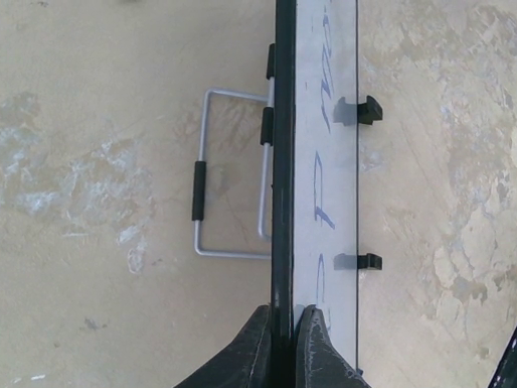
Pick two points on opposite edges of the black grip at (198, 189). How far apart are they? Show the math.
Physical size: about 5.2 cm
Opposite edges: (197, 220), (200, 162)
Apparent size = sqrt((200 - 197)^2 + (220 - 162)^2) = 58 px
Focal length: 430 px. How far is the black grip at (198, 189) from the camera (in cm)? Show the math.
Distance from the camera = focal length * physical size / apparent size = 430 * 5.2 / 58 = 38.6 cm
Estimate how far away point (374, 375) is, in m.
0.425
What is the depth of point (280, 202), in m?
0.119
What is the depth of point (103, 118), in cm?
36.4
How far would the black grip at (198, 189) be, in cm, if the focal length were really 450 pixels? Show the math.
Distance from the camera = focal length * physical size / apparent size = 450 * 5.2 / 58 = 40.3 cm
